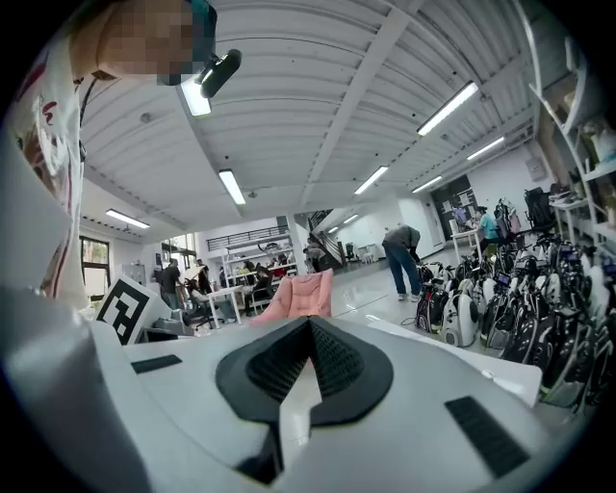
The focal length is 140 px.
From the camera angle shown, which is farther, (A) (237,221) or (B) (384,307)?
(A) (237,221)

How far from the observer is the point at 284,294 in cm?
146.6

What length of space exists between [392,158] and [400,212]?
1884 mm

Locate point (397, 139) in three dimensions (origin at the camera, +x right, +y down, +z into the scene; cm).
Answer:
(173.8, -213.1, 226.4)

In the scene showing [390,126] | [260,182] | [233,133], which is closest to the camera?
[233,133]

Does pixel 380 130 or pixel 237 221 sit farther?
pixel 237 221

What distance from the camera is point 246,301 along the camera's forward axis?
310.1cm

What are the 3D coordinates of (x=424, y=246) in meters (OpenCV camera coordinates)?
(3.987, 0.014, 4.283)

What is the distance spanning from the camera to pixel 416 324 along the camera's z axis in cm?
121.7

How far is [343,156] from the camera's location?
2699 mm

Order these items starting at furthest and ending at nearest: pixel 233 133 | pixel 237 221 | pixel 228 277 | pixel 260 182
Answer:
1. pixel 237 221
2. pixel 228 277
3. pixel 260 182
4. pixel 233 133

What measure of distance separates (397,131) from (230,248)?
4.710 metres

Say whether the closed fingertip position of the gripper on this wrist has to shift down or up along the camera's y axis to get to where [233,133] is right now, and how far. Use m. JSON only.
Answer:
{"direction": "up", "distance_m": 1.601}

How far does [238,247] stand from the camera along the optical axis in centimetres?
379.0

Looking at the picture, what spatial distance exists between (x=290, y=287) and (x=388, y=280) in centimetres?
295.6

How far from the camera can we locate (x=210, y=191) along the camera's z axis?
103.64 inches

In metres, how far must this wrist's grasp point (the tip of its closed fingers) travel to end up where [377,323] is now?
1.102

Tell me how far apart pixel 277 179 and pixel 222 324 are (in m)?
3.472

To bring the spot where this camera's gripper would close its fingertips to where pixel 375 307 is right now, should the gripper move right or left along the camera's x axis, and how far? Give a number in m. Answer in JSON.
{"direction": "right", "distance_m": 1.073}

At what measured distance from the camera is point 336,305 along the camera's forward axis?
2.722m

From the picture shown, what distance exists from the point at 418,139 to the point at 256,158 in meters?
3.303

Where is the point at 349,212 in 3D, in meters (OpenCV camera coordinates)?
(1.394, -1.168, 4.927)

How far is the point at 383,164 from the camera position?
10.477 ft

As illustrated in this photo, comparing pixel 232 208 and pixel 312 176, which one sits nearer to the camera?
pixel 312 176

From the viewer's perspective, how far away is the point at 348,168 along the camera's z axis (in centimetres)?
317.1

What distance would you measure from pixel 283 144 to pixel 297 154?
383 millimetres

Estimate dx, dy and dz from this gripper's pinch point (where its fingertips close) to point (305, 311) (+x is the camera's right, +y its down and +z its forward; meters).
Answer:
(-0.036, 0.583, 1.224)
